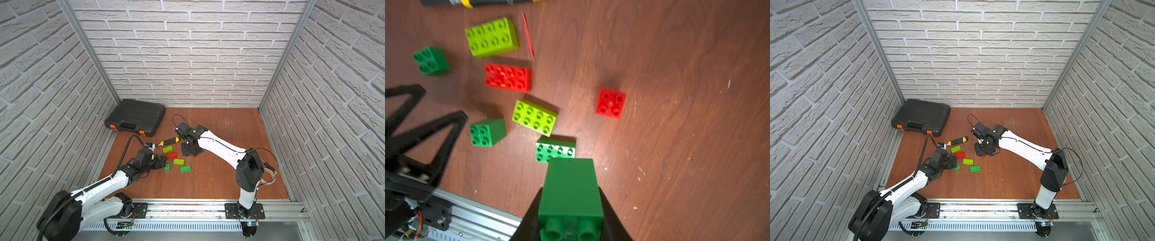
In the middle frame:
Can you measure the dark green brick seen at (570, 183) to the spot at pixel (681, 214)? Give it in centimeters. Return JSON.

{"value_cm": 28.4}

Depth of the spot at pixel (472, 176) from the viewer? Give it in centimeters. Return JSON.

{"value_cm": 26.1}

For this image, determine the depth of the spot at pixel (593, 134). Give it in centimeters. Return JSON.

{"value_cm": 22.0}

